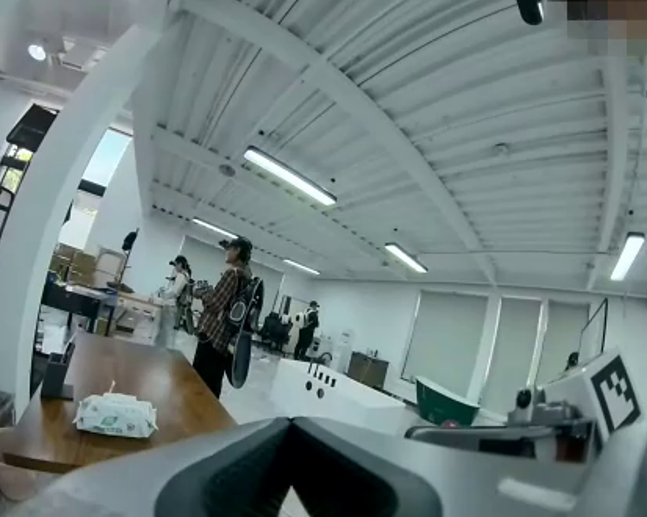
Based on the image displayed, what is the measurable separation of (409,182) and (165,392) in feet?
9.409

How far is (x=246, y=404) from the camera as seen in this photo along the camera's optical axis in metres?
2.252

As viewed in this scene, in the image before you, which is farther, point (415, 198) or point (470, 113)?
point (415, 198)

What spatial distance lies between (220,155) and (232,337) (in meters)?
2.411

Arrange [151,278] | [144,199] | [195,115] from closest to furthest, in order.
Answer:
[195,115] → [144,199] → [151,278]

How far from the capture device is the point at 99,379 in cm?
49.2

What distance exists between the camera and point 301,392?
234.9 centimetres

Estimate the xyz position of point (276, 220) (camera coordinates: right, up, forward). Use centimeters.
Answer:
(-87.8, 74.6, 448.7)

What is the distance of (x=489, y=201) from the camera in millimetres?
2473

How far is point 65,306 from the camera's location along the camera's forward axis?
1.019 meters

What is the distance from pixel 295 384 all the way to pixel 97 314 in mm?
2126

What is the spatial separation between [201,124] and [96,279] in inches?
181.21

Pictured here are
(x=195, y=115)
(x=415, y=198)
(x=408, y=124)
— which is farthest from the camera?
(x=415, y=198)

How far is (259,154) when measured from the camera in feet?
7.261

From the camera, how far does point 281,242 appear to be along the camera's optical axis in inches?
199.41

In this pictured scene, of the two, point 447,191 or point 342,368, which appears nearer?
point 447,191

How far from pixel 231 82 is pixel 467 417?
530.5 centimetres

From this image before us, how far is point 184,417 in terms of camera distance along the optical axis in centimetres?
52.2

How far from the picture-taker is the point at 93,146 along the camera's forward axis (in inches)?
36.84

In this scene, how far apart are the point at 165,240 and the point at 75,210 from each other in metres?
2.739

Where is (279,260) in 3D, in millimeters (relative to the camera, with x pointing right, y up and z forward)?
(-976, -42, 5286)

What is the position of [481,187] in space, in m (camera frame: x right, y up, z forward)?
(1.647, 0.769, 2.327)

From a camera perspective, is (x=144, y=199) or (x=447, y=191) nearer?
(x=447, y=191)
